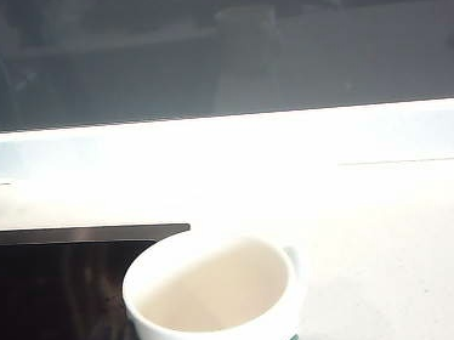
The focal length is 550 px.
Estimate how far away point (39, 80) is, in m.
0.59
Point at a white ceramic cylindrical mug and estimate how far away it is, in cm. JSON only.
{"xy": [213, 301], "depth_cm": 30.9}
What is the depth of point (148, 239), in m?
0.47
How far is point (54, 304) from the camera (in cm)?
45.1
